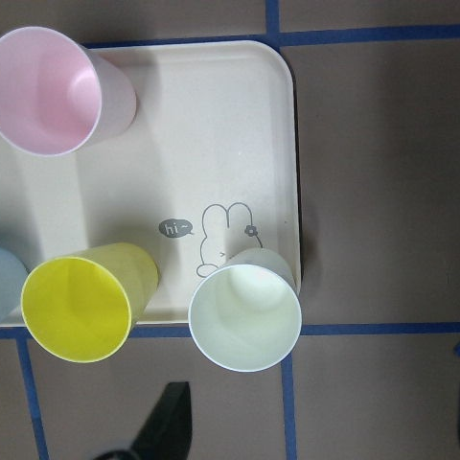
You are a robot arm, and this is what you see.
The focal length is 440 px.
Quick sanity check: is the white IKEA cup at (244,311) closer than 50 centimeters to the end effector tips? Reply YES or NO.
YES

